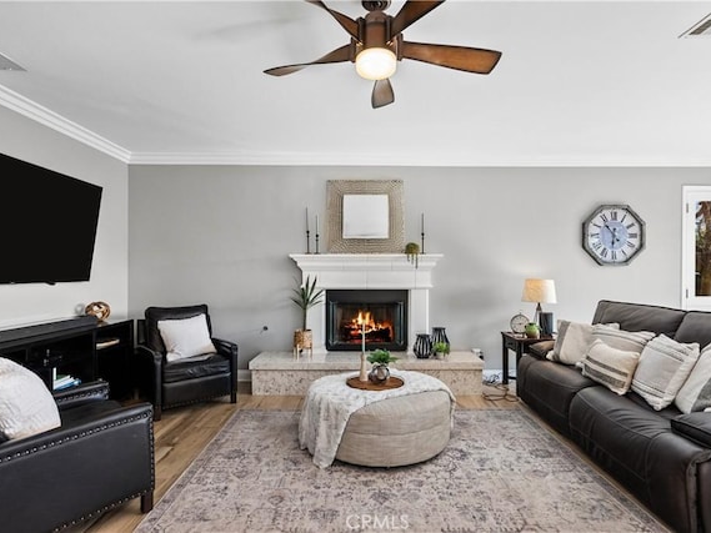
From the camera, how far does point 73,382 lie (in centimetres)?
341

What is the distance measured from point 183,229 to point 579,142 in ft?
14.3

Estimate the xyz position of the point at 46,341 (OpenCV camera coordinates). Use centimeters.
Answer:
(-220, 54, 315)

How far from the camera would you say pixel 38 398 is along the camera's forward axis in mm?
2068

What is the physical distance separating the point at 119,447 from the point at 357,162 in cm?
367

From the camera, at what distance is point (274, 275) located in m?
4.97

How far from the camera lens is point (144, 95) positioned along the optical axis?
3.29 metres

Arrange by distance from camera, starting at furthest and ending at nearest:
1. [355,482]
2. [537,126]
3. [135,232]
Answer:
[135,232], [537,126], [355,482]

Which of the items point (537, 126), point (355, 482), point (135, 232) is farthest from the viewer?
point (135, 232)

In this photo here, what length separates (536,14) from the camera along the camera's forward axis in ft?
7.32

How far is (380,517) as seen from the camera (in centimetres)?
226

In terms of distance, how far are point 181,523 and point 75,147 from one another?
3.46 metres

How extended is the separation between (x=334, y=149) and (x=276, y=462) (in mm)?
3186

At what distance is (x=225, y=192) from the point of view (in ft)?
16.3

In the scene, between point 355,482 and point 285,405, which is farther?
point 285,405

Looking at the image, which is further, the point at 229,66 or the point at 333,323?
the point at 333,323

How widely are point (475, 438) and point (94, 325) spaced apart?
3154 mm

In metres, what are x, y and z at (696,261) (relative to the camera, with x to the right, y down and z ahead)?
(3.96, -0.06, 5.03)

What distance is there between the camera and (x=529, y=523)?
2.21m

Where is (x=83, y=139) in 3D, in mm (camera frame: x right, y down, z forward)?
(-2554, -1196, 4139)

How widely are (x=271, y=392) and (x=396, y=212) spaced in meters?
2.36

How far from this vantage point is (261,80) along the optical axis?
3026 millimetres
